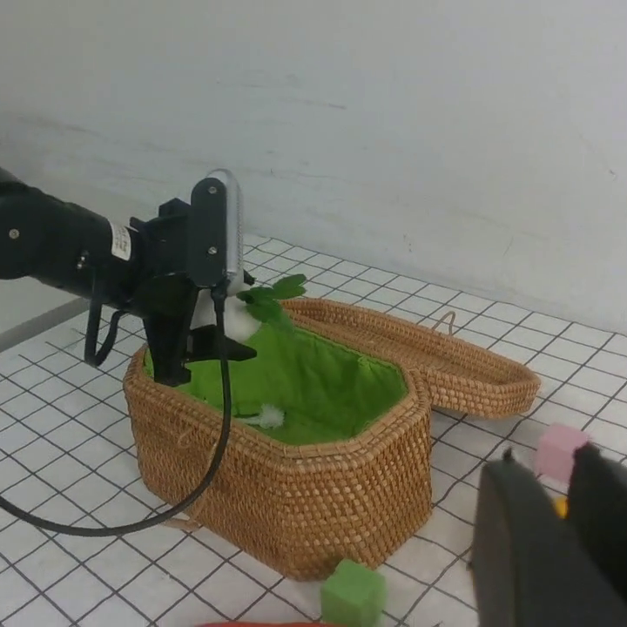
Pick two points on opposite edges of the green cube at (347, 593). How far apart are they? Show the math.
Real span: about 4.9 cm
Opposite edges: (320, 593), (386, 593)
Span in pixels = 386 - 320 = 66 px
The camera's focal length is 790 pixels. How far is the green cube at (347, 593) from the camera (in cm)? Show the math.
Depth = focal length * real span / span in pixels = 790 * 4.9 / 66 = 58.7 cm
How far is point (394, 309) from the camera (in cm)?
101.8
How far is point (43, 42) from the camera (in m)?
1.430
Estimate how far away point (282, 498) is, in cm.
58.1
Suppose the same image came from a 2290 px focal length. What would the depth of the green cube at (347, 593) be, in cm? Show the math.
Depth = focal length * real span / span in pixels = 2290 * 4.9 / 66 = 170.0 cm
